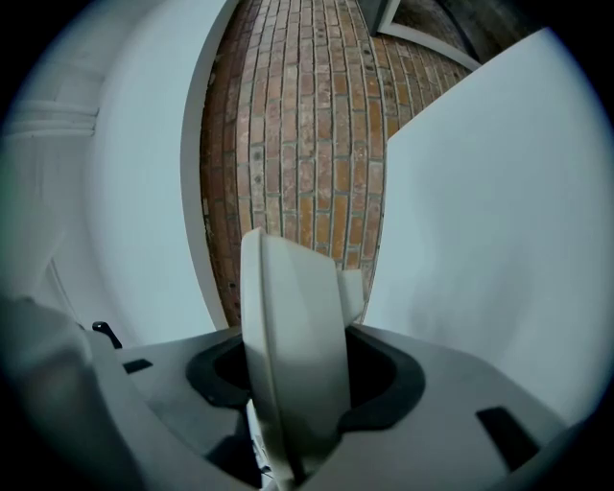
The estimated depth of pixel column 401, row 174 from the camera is 13.0 inches.
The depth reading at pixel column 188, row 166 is 14.5 inches.
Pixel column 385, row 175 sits 16.6 inches from the camera.
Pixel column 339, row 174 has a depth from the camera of 17.3 inches.
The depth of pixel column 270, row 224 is 20.3 inches.
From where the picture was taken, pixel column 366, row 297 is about 22.4 inches away.
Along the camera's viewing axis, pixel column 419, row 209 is 10.7 inches out.
